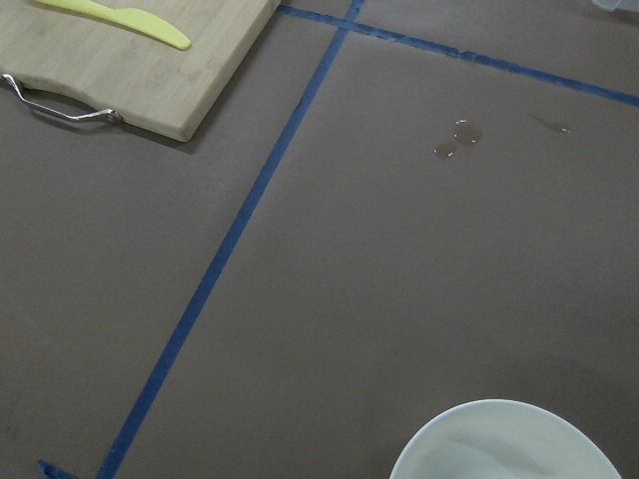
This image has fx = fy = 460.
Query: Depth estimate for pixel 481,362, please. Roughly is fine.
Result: about 29 centimetres
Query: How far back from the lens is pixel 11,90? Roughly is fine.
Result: about 39 centimetres
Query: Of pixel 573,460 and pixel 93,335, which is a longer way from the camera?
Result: pixel 93,335
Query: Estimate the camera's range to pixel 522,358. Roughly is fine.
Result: about 29 centimetres
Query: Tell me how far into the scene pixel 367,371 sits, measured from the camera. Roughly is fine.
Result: about 29 centimetres
